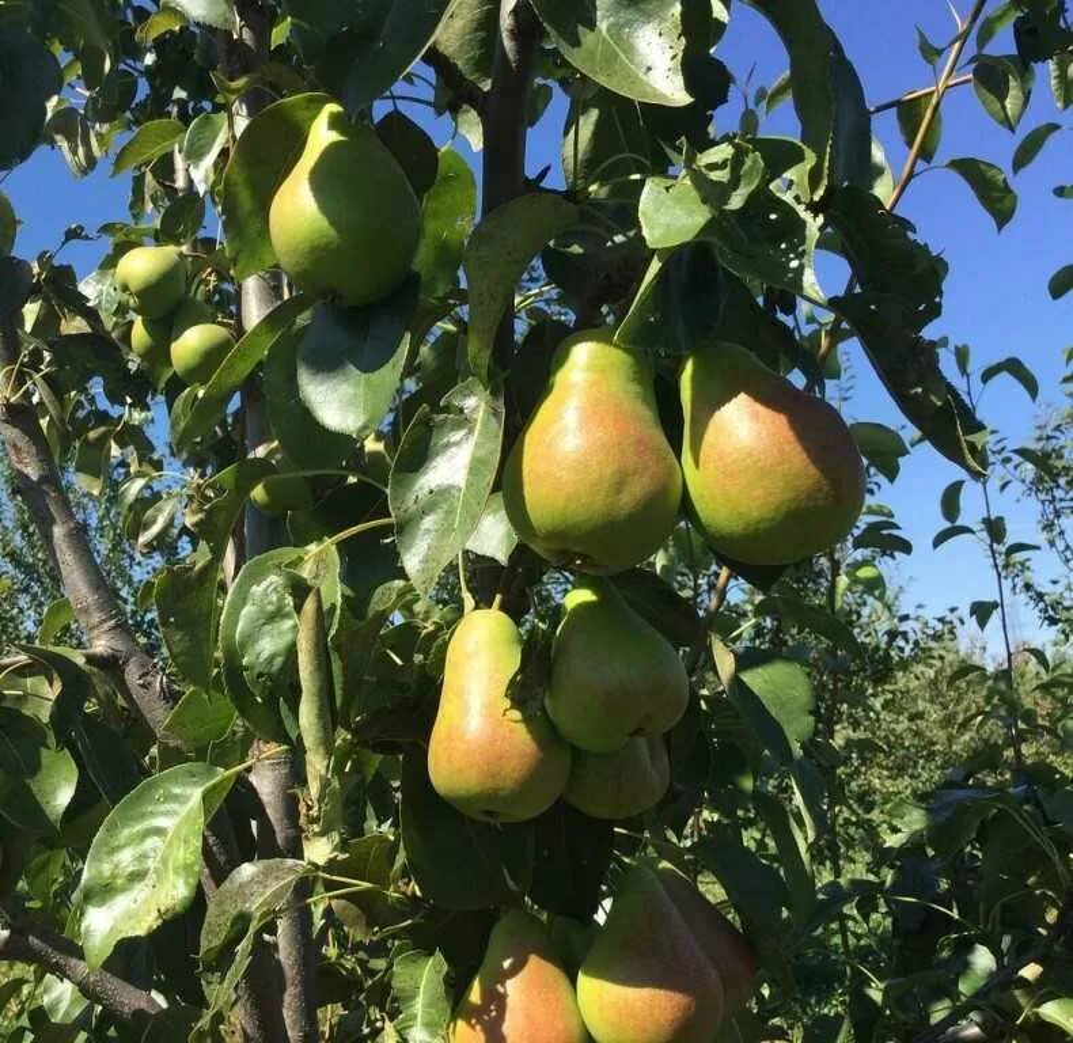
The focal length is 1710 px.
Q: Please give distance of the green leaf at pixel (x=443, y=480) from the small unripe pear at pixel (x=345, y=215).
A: 4.8 inches.
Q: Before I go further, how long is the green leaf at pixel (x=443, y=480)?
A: 3.6 inches.
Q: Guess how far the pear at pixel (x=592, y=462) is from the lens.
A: 26.5 inches.
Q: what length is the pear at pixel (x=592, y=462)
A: 3.8 inches.
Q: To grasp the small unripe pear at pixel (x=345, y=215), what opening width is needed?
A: 2.6 inches.
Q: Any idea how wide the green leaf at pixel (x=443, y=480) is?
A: 1.6 inches.
